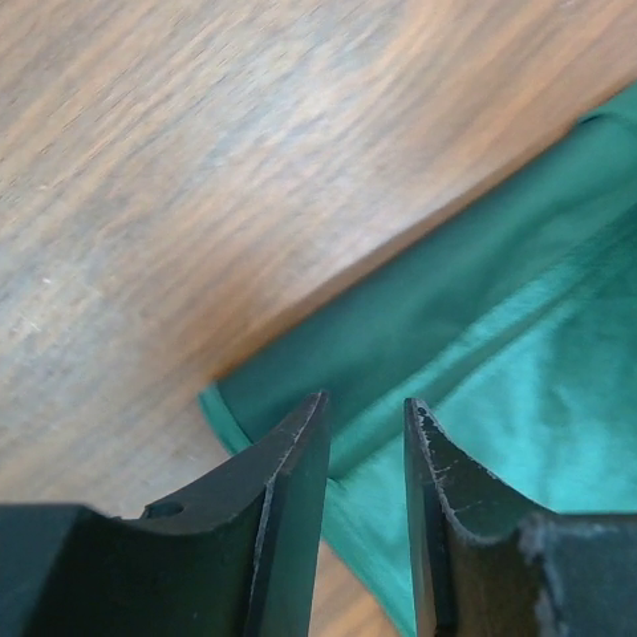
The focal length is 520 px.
Question: Should the end effector go left or right so it's aligned with the cloth at (585,328)? Reply in plain English.
Answer: That's right.

Question: How far forward must the end effector still travel before its fingertips draw even with the cloth at (585,328)? Measure in mm. Reply in plain English.
Answer: Approx. 74 millimeters.

